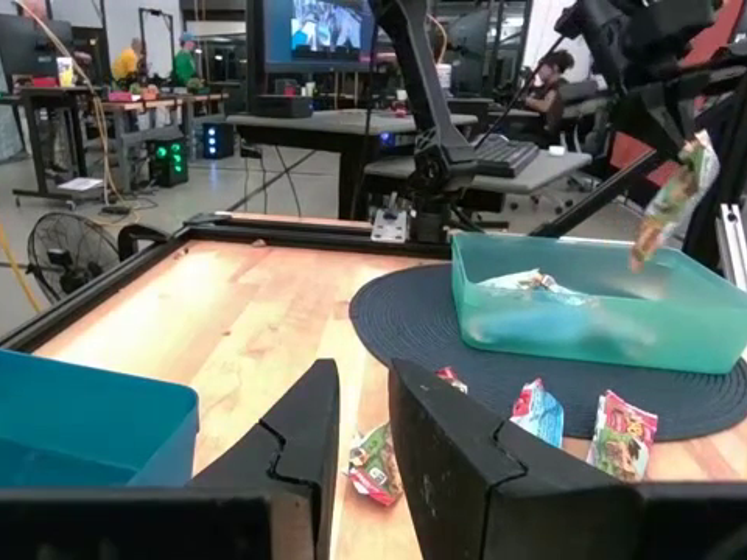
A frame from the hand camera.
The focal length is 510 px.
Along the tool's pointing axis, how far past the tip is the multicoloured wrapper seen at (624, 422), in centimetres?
20.0 cm.
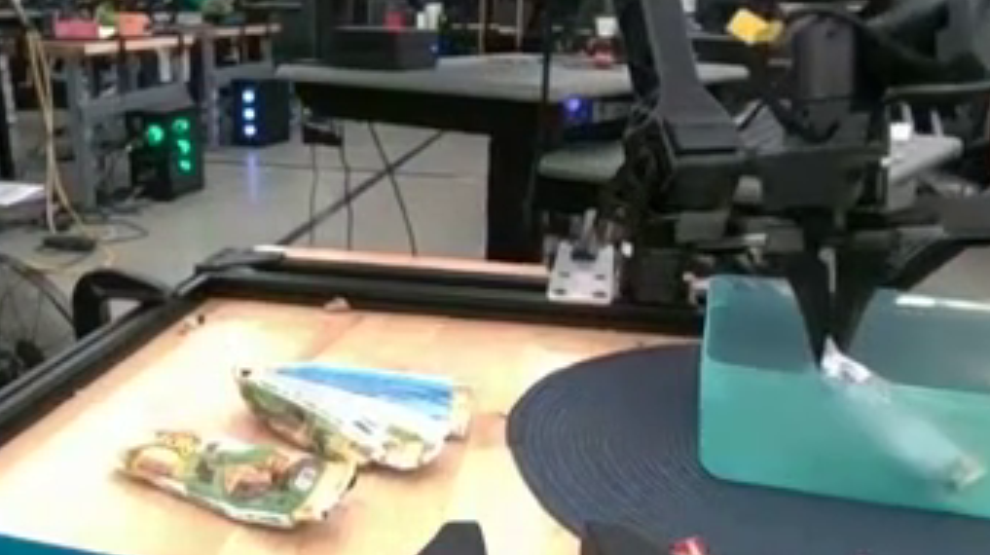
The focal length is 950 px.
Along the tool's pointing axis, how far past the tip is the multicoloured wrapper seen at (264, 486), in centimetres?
32.4 cm.
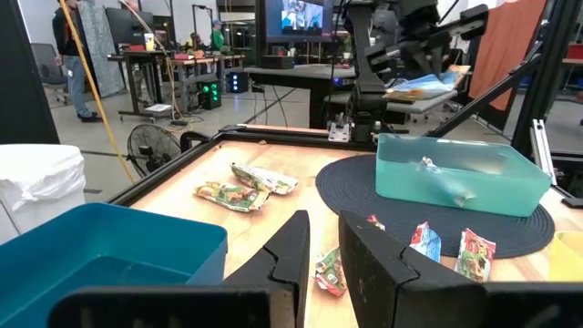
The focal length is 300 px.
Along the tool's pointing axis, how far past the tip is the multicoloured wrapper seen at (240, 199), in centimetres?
32.4 cm.
